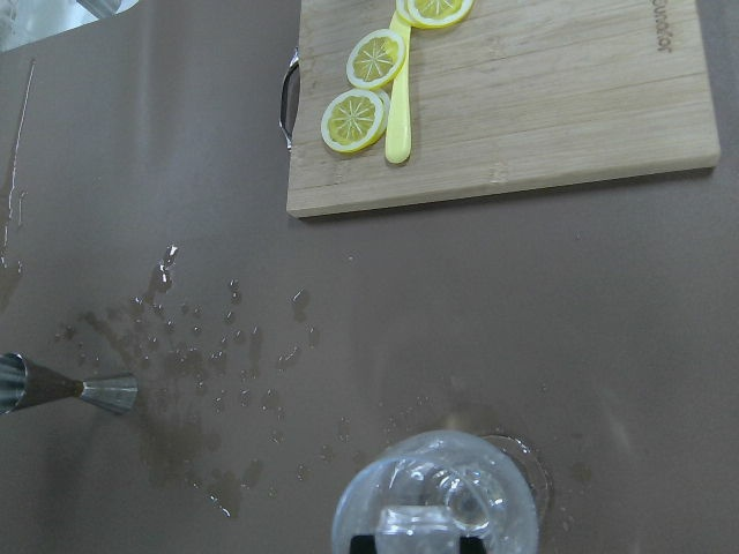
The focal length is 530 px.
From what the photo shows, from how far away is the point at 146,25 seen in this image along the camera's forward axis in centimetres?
63.7

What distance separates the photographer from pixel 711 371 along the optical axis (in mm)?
335

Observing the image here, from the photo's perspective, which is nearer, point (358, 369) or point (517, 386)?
point (517, 386)

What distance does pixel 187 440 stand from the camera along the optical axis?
0.470 meters

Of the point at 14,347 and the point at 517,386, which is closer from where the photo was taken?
the point at 517,386

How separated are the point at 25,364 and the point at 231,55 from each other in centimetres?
36.1

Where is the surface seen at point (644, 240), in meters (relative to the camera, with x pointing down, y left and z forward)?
(-0.024, -0.189, 0.369)

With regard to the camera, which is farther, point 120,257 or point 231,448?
point 120,257

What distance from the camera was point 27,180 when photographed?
0.651 meters

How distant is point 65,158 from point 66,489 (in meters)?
0.373

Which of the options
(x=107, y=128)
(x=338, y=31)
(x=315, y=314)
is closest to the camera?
(x=315, y=314)

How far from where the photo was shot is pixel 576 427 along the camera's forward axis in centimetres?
35.6

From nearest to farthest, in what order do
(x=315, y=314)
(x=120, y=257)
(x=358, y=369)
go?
(x=358, y=369) → (x=315, y=314) → (x=120, y=257)

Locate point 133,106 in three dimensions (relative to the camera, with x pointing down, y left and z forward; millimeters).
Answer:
(-193, 272, 610)

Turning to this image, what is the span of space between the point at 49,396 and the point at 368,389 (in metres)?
0.271

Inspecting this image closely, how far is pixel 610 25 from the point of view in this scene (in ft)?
1.314

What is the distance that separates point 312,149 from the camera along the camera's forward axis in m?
0.476

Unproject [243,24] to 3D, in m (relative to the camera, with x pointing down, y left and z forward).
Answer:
(-0.270, 0.138, 0.575)

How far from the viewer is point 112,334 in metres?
0.534

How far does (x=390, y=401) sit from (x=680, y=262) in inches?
8.86

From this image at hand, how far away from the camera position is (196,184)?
54.2 centimetres

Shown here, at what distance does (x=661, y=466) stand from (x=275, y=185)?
380 millimetres

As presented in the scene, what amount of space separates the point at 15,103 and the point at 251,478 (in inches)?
23.76
